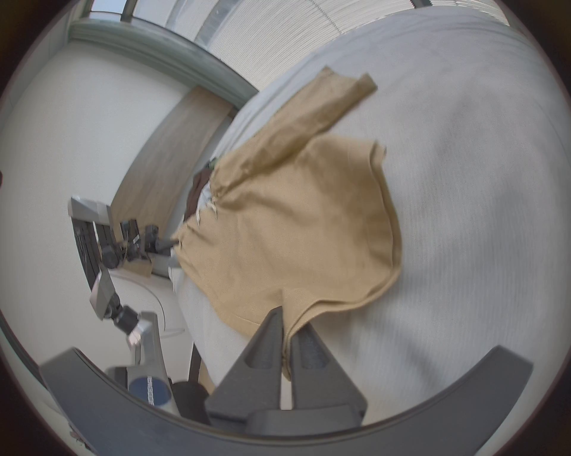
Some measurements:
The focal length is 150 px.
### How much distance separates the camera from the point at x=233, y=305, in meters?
0.178

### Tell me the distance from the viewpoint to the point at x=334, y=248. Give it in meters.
0.126

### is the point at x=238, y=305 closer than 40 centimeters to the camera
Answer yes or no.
yes

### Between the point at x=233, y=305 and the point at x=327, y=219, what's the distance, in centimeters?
15.4

